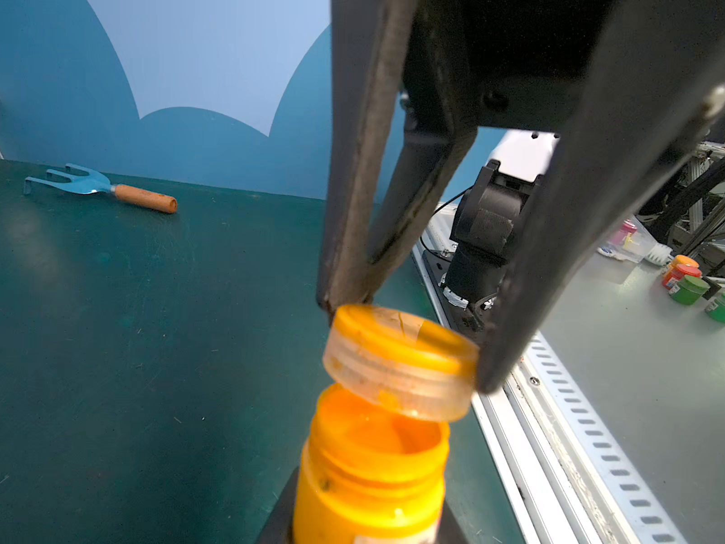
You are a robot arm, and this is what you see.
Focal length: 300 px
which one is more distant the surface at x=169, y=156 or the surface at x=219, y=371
the surface at x=169, y=156
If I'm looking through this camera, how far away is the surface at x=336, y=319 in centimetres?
around 7.2 cm
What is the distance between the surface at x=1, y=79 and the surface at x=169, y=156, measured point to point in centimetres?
around 21.8 cm
